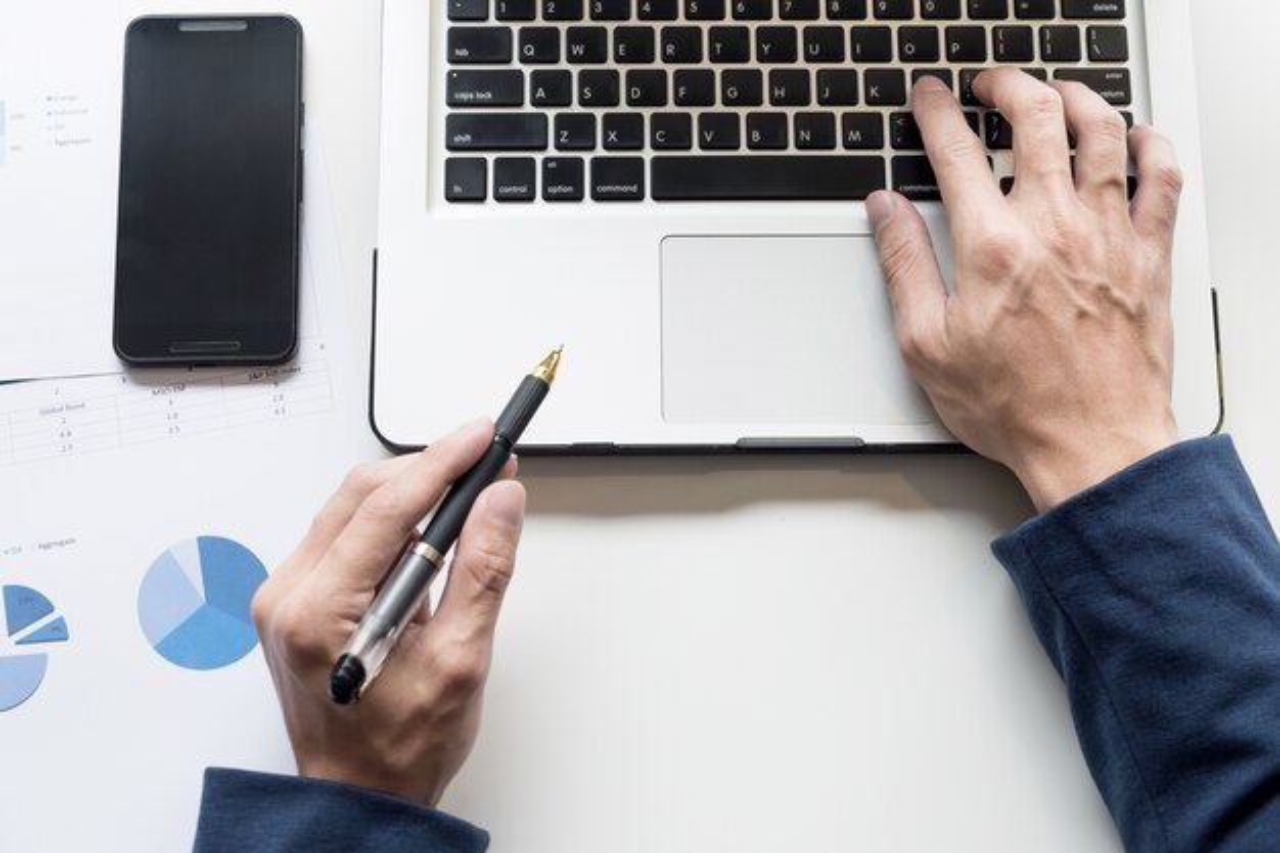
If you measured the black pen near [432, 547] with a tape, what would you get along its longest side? 14.5cm.
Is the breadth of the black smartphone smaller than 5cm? No.
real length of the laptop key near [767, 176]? 9.3cm.
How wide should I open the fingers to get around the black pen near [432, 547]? 1.0cm.
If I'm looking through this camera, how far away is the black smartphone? 71.4cm.
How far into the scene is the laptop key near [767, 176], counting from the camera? 69.3cm.
